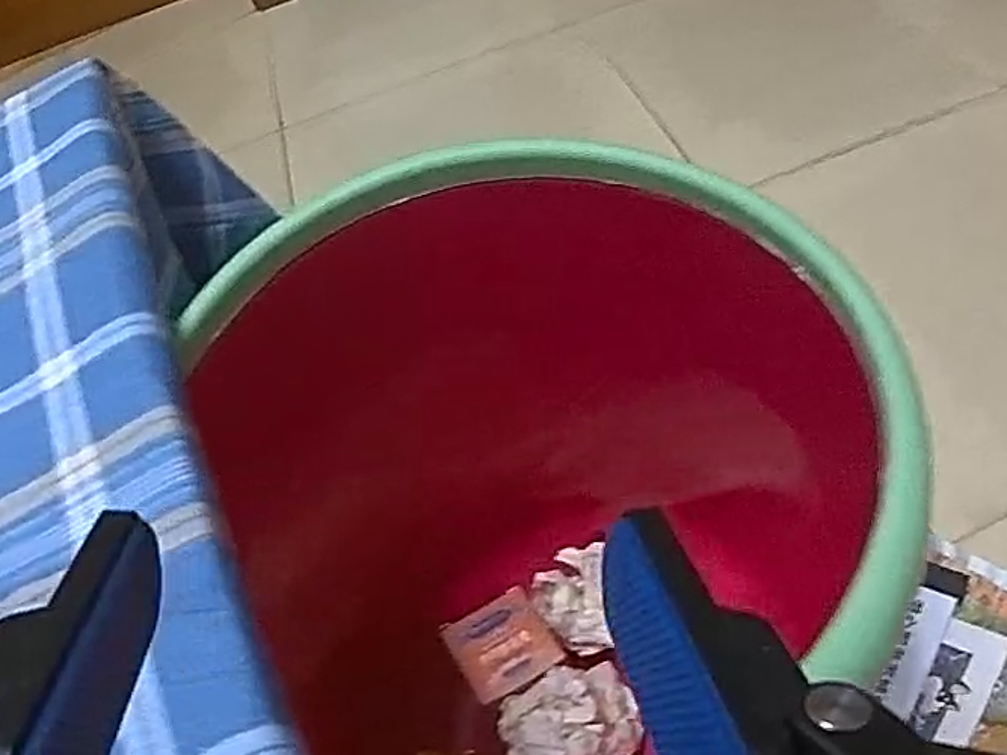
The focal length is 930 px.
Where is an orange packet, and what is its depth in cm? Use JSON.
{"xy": [503, 642], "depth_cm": 40.6}
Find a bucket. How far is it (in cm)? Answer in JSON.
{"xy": [494, 349], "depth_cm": 37.2}
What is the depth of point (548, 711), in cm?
36.7
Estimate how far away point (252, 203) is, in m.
0.567
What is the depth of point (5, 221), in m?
0.370
